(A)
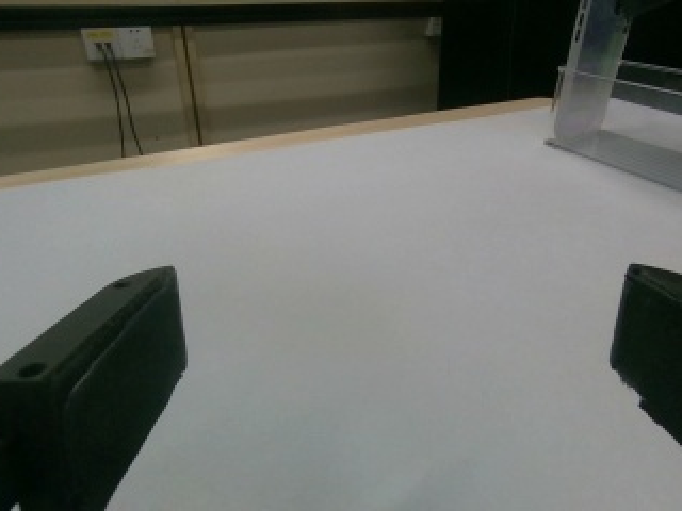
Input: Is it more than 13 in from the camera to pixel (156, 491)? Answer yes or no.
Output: no
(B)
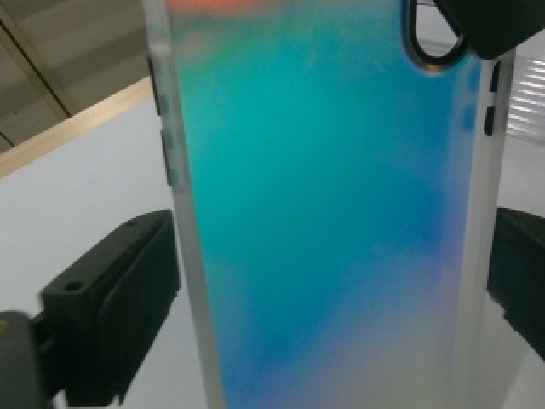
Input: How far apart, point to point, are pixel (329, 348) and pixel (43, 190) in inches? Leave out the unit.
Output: 11
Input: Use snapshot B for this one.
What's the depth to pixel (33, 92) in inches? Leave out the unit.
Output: 50
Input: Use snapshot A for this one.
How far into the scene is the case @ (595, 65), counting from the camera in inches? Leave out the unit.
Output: 17
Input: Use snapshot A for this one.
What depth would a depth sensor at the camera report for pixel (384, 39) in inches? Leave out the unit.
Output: 66
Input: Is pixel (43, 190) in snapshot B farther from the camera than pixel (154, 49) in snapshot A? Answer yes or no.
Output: no
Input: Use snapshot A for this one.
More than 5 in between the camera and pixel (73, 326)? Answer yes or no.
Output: no
